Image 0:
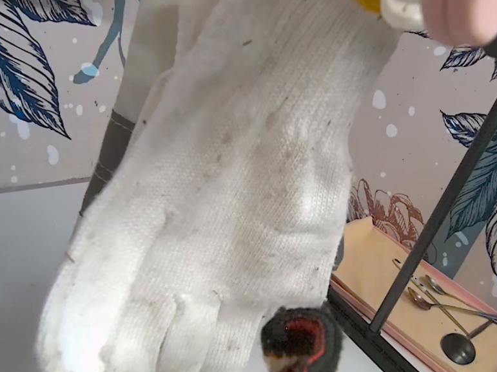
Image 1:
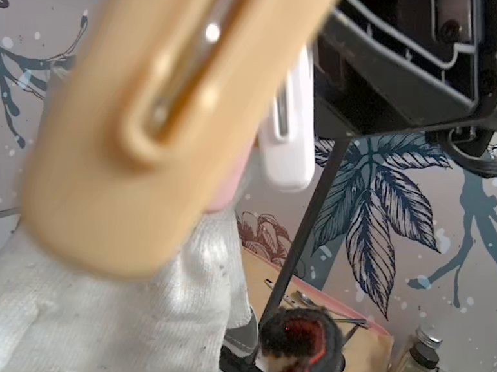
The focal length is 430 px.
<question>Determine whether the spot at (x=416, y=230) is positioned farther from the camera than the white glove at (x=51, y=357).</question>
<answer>Yes</answer>
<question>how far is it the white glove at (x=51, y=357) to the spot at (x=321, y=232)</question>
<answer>That's roughly 27in.</answer>
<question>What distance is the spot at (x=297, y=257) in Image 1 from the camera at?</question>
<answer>It's about 21in away.</answer>
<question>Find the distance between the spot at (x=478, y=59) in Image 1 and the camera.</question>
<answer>Somewhere near 5in.</answer>
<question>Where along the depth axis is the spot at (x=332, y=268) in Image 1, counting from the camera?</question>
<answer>33in.</answer>
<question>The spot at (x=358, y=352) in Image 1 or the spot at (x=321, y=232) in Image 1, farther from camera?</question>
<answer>The spot at (x=321, y=232) in Image 1 is further away.</answer>
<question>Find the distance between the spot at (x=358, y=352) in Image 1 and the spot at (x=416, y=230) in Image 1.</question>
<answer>About 9in apart.</answer>
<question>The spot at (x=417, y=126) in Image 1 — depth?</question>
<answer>About 6in from the camera.</answer>
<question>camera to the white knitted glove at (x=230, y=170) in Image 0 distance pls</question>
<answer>Close to 7in.</answer>
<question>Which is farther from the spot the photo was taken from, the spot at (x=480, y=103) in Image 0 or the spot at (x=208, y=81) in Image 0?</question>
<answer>The spot at (x=480, y=103) in Image 0 is further.</answer>
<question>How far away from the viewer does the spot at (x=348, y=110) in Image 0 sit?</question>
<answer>The spot at (x=348, y=110) in Image 0 sits about 7in away.</answer>
